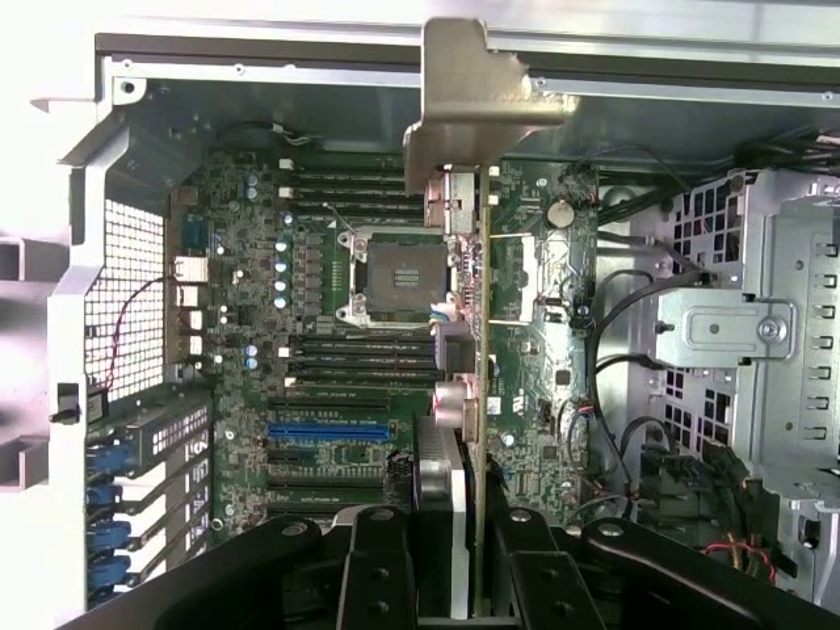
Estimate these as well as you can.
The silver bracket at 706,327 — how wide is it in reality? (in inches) It's about 1.9 inches across.
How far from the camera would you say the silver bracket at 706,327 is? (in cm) Around 31.2 centimetres.
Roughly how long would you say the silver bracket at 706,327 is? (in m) About 0.085 metres.
